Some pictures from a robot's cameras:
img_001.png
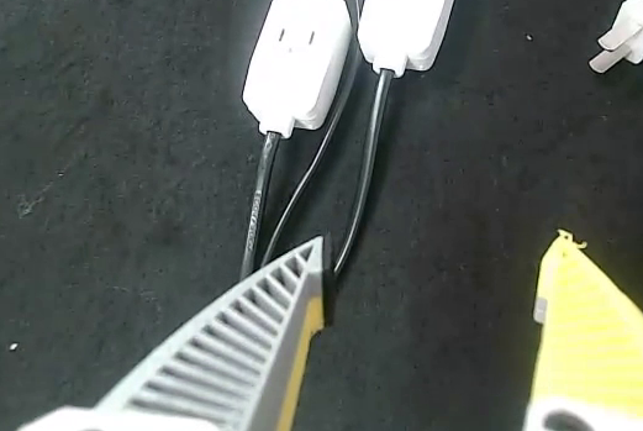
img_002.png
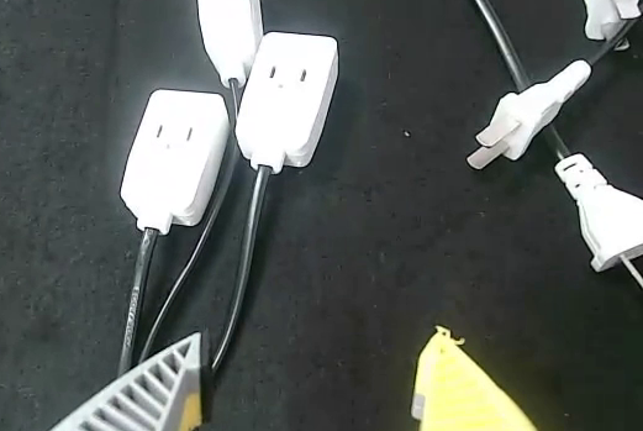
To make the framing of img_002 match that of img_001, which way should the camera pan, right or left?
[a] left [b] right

a

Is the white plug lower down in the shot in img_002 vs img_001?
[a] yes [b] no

a

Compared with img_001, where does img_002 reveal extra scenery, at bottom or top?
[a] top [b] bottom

a

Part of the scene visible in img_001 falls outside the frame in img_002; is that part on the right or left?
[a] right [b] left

b

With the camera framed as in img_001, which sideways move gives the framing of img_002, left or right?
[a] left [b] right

b

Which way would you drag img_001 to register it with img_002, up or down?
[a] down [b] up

a

